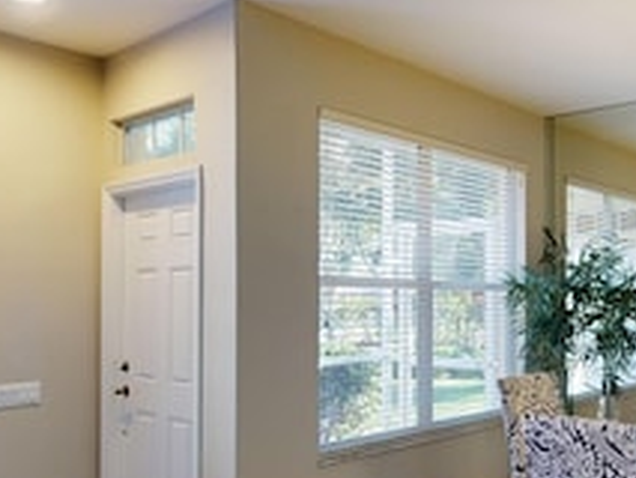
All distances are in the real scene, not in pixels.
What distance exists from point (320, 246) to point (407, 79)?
1.19 meters

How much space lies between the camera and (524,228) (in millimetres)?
5049

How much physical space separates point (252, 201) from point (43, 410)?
177 cm

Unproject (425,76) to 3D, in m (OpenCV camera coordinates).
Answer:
(0.71, -1.00, 4.48)

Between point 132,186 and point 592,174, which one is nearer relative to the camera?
point 132,186

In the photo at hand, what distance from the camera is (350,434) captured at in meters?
4.00

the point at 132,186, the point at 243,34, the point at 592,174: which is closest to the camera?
the point at 243,34

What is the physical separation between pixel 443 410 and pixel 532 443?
235 cm

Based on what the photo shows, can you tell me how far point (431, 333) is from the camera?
444 cm

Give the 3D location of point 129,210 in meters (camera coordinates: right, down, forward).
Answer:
(-0.99, -0.14, 4.46)

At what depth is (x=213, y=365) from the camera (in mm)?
3663

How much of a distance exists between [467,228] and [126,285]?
6.91 ft

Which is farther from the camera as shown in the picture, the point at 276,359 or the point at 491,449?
the point at 491,449

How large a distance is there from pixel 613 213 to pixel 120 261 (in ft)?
11.5

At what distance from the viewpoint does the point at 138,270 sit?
14.2 ft

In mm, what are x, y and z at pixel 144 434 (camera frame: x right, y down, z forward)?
(-892, 1099, 4205)

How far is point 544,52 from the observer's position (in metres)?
4.00

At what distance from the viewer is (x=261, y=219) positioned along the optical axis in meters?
3.69

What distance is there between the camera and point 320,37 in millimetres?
3966

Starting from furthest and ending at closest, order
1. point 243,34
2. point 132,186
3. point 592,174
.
point 592,174
point 132,186
point 243,34

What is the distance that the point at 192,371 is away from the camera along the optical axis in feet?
12.5

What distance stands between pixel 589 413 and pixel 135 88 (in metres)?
3.80
